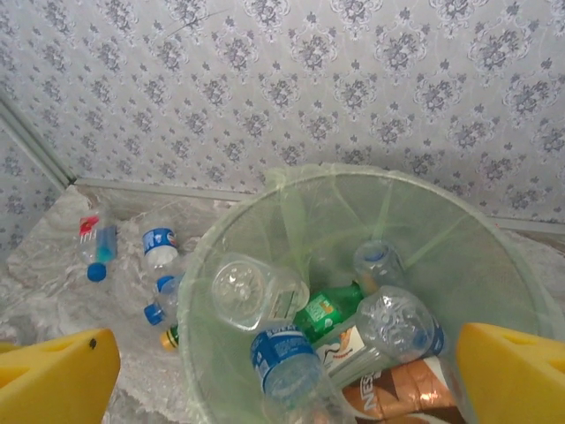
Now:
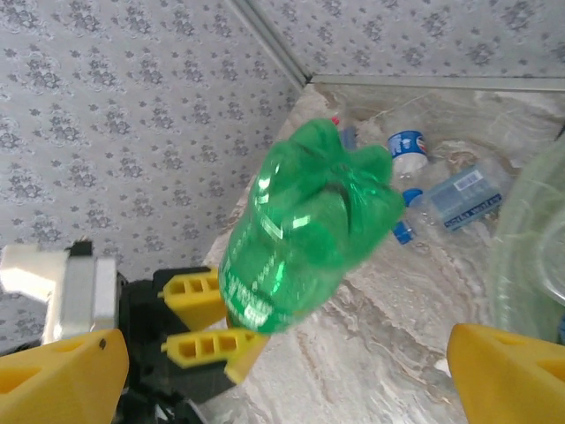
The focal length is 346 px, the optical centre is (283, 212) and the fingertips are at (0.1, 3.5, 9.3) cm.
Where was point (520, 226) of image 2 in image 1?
[197, 275]
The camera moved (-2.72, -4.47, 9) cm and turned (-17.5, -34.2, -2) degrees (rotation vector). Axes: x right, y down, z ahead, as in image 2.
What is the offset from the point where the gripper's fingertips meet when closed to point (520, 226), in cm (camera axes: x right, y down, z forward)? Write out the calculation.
Match in image 1: (197, 275)
Lens distortion: small
With the camera's turn undone = (197, 275) rotated by (17.5, 34.2, 2) degrees = (412, 166)
Shift in x = 412 - 520 = -108 px
Pixels from centre = 412 - 283 = 129 px
Depth = (focal length * move right - pixels from centre * move ahead) / shift = (346 * (-2.72) - 129 * 9) / (-108) = (-941.12 - 1161) / (-108) = -2102.12 / (-108) = 19.5 cm
Right of the camera = (x - centre x) * depth / focal length = (520 - 283) * 19.5 / 346 = 13.4 cm
Down from the camera = (y - centre y) * depth / focal length = (226 - 212) * 19.5 / 346 = 0.8 cm
Offset = (right, down, depth) - fingertips = (13.4, 0.8, 19.5) - (0.1, 3.5, 9.3) = (13.3, -2.7, 10.2) cm
Would closing now pinch that exact spot? no
